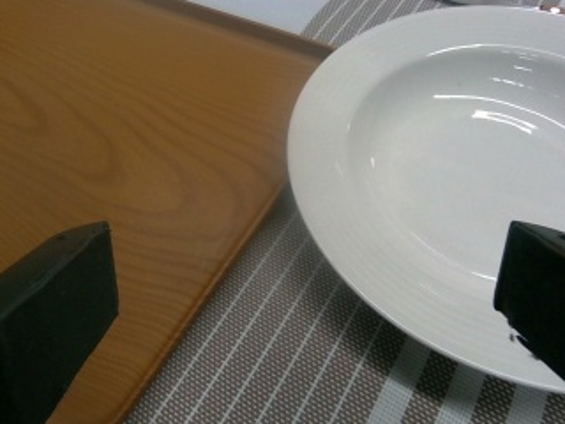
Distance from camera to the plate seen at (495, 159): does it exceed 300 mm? Nope
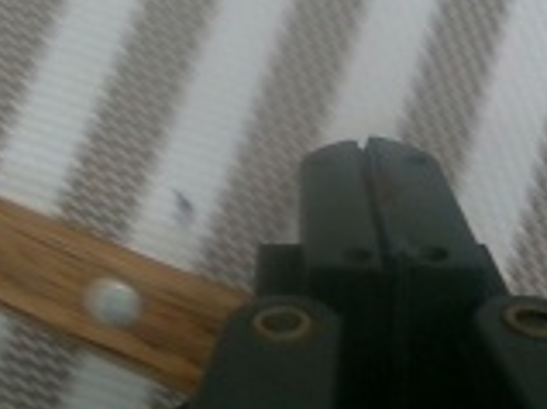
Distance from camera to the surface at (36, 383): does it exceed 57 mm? Yep
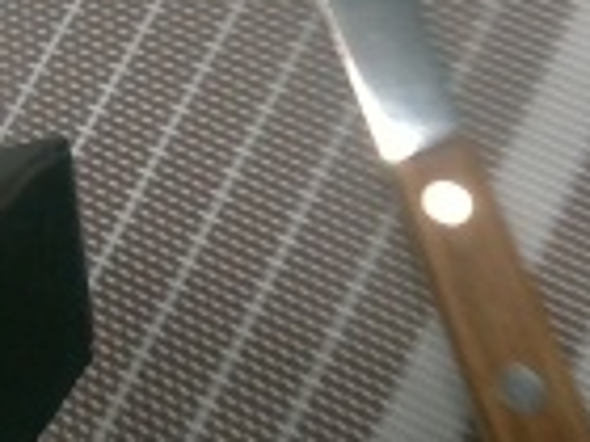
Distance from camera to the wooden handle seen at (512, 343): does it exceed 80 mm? Yep
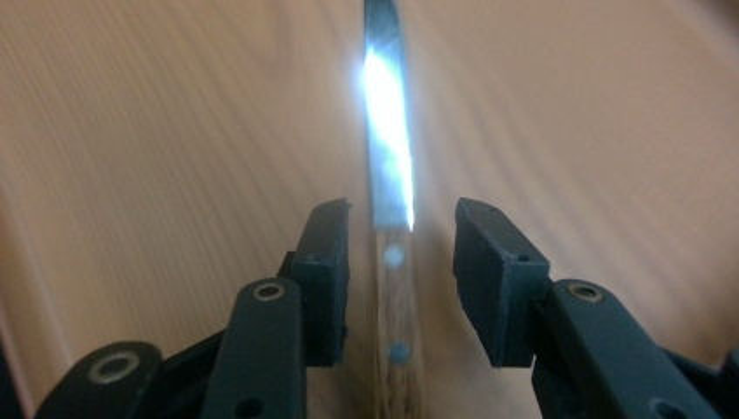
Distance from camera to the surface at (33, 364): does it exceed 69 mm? Yep
